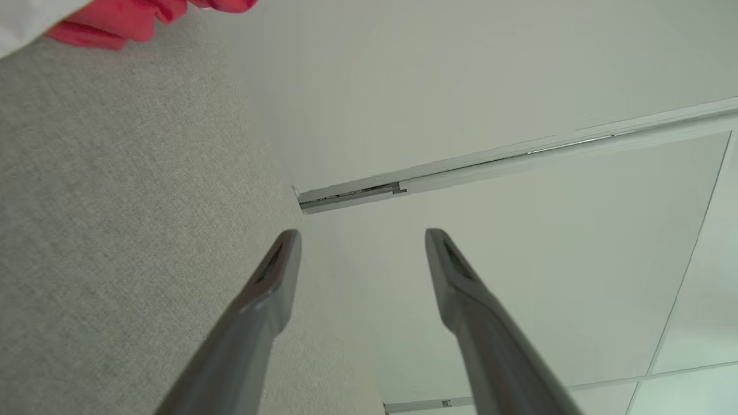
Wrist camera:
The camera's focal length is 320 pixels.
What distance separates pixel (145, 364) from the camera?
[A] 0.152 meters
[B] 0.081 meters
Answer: [A] 0.152 meters
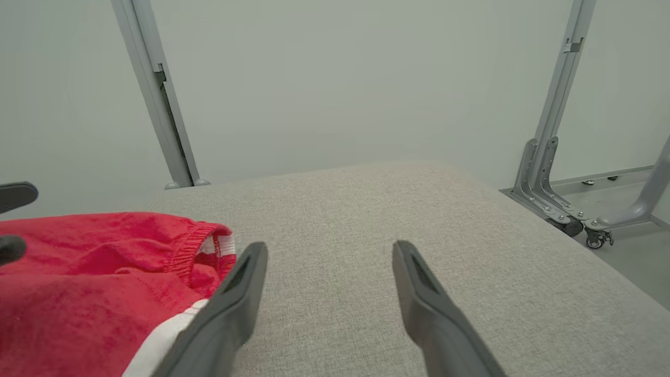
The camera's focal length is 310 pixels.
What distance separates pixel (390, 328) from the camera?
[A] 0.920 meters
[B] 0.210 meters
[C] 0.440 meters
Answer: [B] 0.210 meters
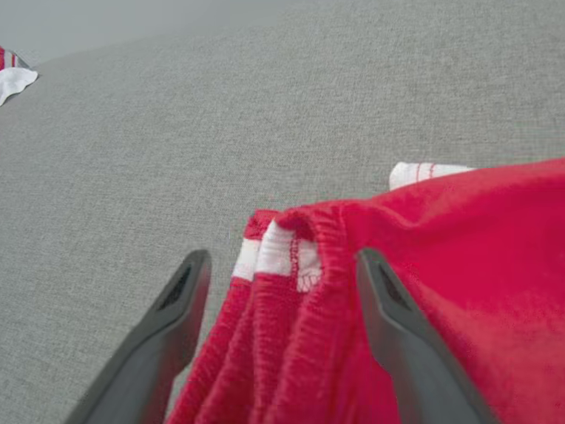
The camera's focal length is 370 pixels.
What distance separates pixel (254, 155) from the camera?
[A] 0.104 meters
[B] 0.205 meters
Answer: [B] 0.205 meters
